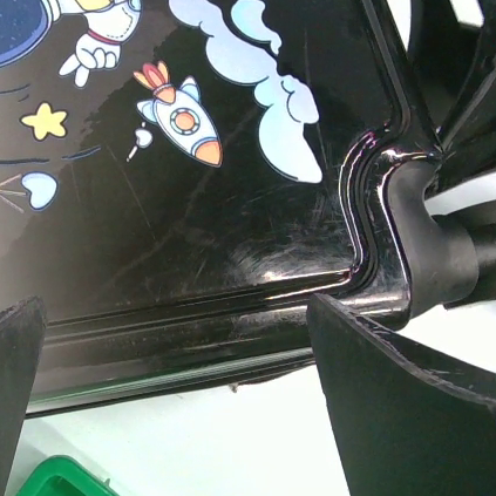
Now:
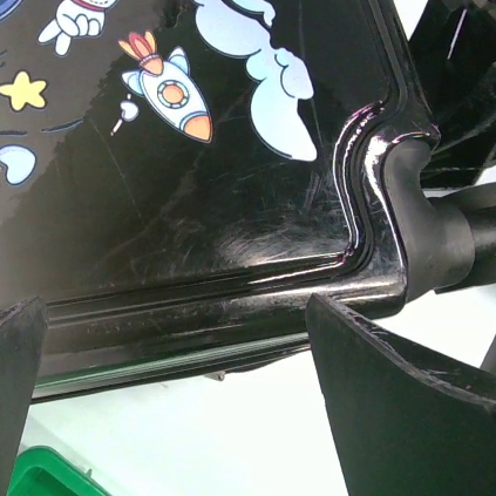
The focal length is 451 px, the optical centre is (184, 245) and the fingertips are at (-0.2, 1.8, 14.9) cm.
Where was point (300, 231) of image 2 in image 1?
[306, 250]
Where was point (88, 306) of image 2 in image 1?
[105, 322]
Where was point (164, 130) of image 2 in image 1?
[176, 156]
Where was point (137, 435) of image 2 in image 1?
[155, 446]
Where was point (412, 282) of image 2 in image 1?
[416, 297]
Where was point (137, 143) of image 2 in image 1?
[151, 169]
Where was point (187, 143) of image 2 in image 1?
[198, 168]
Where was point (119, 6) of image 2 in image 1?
[133, 39]
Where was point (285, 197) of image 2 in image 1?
[292, 218]
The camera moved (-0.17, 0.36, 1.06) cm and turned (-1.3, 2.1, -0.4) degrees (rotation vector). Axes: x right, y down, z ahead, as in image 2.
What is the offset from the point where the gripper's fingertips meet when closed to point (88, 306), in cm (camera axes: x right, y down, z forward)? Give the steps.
In image 1: (105, 322)
Lens distortion: small
Without the rotation = (105, 322) rotated by (1.3, -2.1, 0.4) degrees = (88, 311)
Disparity in y = 311 - 306 = 5 px, too small to triangulate
Depth by eye ~ 15.8 cm
Right of the camera = (x - centre x) * depth / focal length = (88 - 184) * 15.8 / 451 = -3.4 cm
Down from the camera = (y - centre y) * depth / focal length = (306 - 245) * 15.8 / 451 = 2.1 cm
From the fingertips = (right, down, depth) - fingertips = (-3.4, 2.1, 15.8) - (-0.2, 1.8, 14.9) = (-3.2, 0.3, 0.9) cm
Is that point where the fingertips would close? maybe
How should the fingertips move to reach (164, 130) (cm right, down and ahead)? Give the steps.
In image 1: (176, 156)
Lens distortion: small
Without the rotation = (176, 156) rotated by (1.3, -2.1, 0.4) degrees = (160, 145)
Disparity in y = 145 - 130 = 15 px
Pixels from centre = 145 - 245 = -100 px
Depth = (focal length * move down - pixels from centre * move ahead) / disparity = (451 * 0.36 - (-100) * 1.06) / 15 = (162.36 - (-106)) / 15 = 268.36 / 15 = 17.9 cm
Right of the camera = (x - centre x) * depth / focal length = (164 - 184) * 17.9 / 451 = -0.8 cm
Down from the camera = (y - centre y) * depth / focal length = (130 - 245) * 17.9 / 451 = -4.6 cm
From the fingertips = (right, down, depth) - fingertips = (-0.8, -4.6, 17.9) - (-0.2, 1.8, 14.9) = (-0.6, -6.4, 3.0) cm
Is that point where the fingertips would close? no
